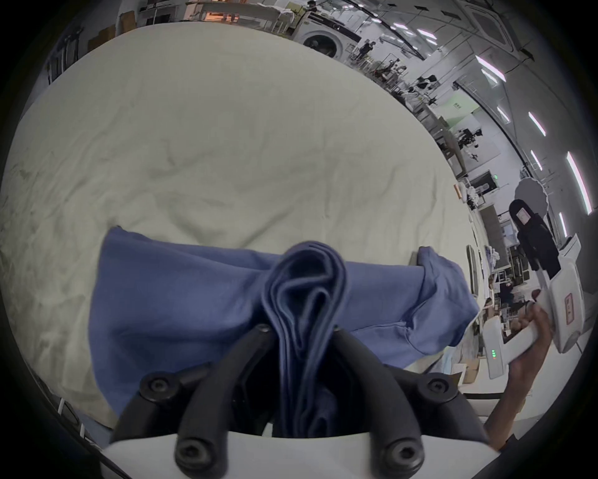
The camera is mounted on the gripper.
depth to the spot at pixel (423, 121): 394.4 cm
